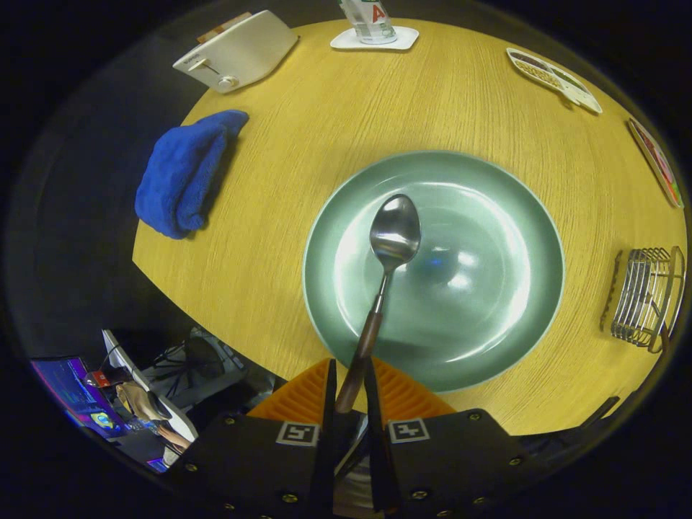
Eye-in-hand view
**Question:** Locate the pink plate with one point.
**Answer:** Not found.

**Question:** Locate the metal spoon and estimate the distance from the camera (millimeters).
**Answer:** (393,234), 163 millimetres

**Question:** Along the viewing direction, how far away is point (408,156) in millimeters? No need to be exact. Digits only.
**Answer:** 147

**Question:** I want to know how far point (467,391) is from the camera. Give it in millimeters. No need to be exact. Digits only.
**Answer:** 134

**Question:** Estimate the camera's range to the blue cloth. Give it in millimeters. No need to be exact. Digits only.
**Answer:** 186

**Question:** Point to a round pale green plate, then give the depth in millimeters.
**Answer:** (517,209), 138 millimetres

